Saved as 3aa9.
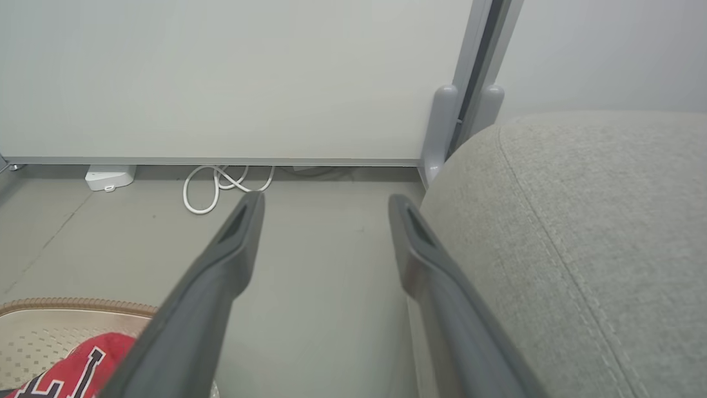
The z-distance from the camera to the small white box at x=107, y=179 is 25 inches.
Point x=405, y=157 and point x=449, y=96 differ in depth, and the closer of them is point x=449, y=96.
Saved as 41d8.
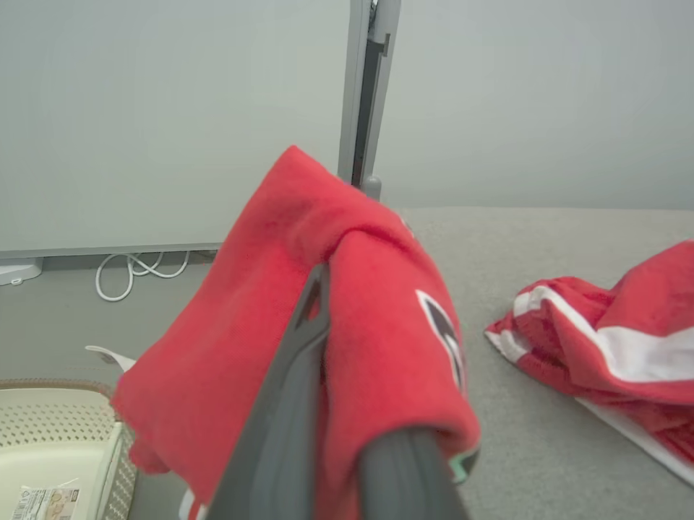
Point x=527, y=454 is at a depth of 9 inches.
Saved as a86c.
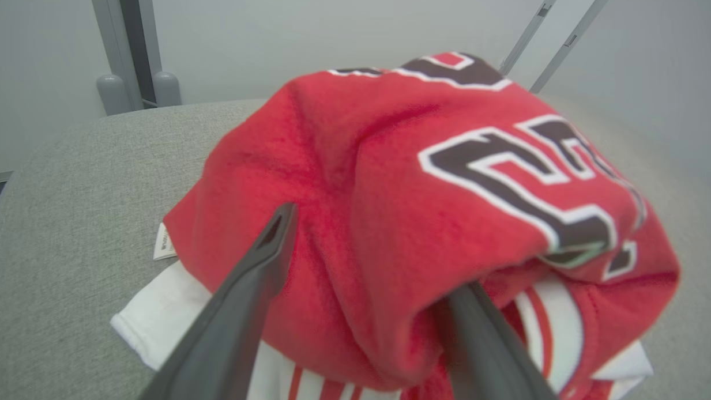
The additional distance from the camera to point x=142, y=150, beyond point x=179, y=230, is 3 inches.
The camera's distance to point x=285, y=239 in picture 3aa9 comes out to 23 inches.
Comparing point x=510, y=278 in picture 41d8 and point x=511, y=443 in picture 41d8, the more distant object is point x=510, y=278 in picture 41d8.
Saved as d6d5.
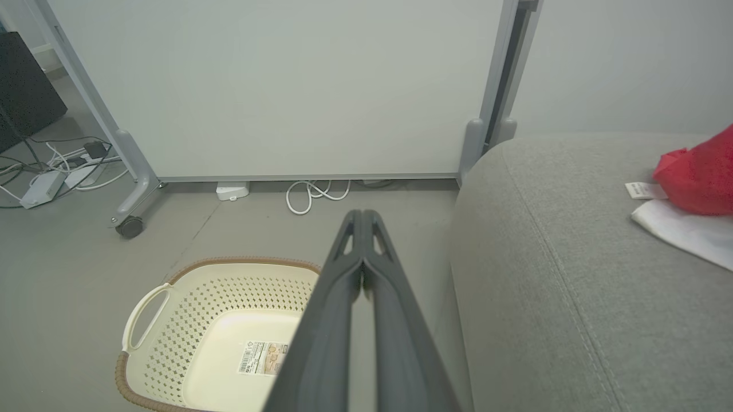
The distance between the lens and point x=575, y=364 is 8 inches.
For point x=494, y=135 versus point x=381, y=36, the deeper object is point x=494, y=135.
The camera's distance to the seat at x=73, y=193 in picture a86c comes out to 7 inches.
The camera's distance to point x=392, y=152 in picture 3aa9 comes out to 25 inches.
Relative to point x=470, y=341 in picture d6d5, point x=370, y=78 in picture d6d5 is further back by 11 inches.
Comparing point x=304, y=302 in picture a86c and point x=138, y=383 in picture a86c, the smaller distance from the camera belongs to point x=304, y=302 in picture a86c.
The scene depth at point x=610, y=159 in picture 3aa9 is 9 inches.
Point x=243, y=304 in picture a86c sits 3 inches from the camera.
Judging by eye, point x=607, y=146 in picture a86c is 18 inches from the camera.
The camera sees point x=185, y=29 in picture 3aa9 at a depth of 18 inches.
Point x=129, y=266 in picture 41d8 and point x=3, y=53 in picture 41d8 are 18 inches apart.
